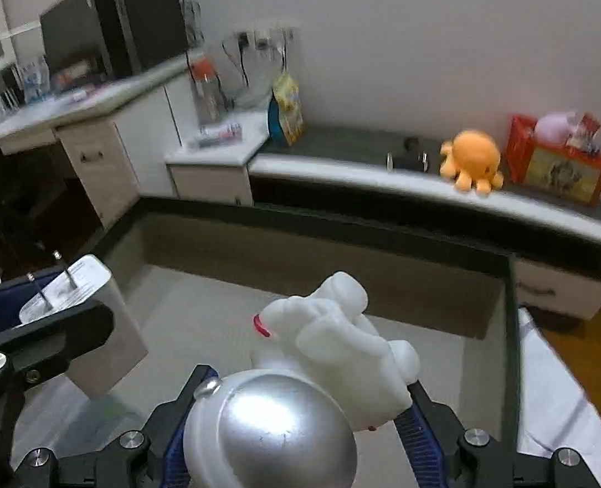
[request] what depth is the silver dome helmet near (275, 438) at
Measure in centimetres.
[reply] 6.6
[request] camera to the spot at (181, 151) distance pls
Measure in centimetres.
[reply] 106.2
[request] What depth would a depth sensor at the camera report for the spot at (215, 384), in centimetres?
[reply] 8.0
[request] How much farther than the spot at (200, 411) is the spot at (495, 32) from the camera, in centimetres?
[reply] 68.3
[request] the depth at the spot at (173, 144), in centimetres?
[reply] 106.6
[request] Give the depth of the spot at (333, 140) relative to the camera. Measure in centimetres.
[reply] 107.3
